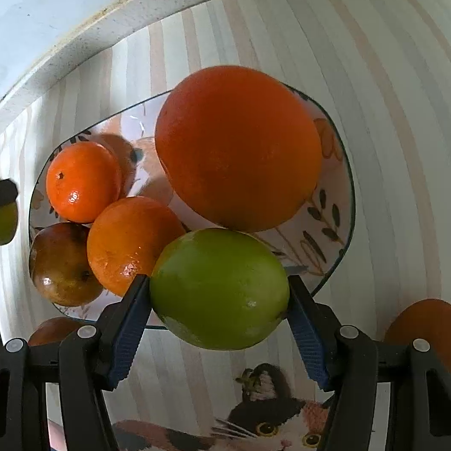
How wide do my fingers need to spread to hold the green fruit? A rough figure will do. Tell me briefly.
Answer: Looks like 6 centimeters.
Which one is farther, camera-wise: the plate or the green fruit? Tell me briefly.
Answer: The plate, by depth.
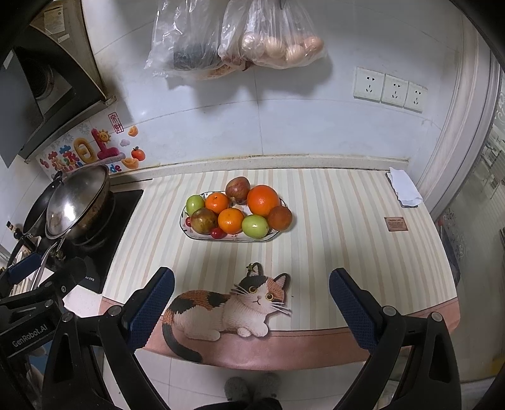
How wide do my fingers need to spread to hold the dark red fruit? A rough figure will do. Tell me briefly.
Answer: Looks like 5 centimeters.
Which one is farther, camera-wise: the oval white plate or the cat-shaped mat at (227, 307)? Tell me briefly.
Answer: The oval white plate, by depth.
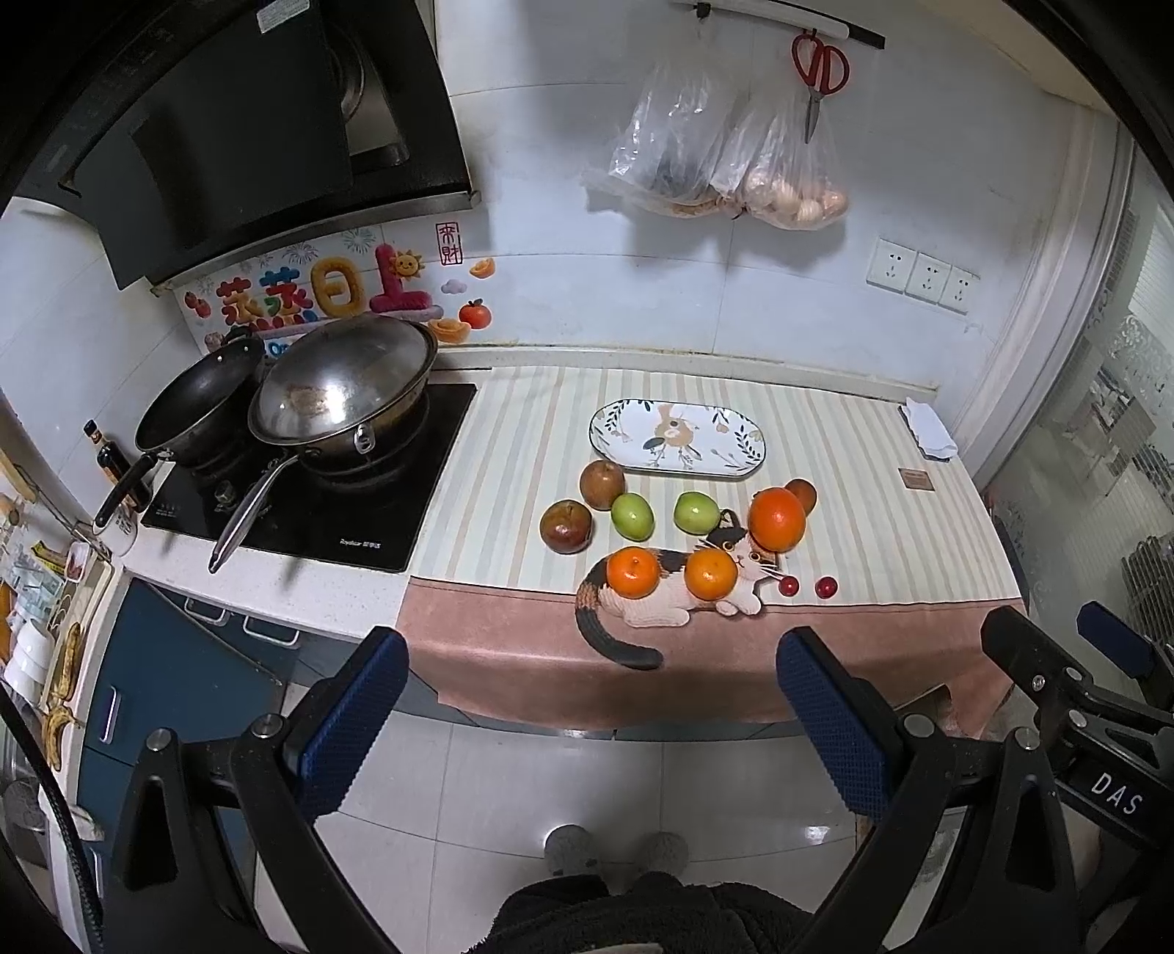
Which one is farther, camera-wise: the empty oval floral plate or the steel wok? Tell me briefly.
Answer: The empty oval floral plate, by depth.
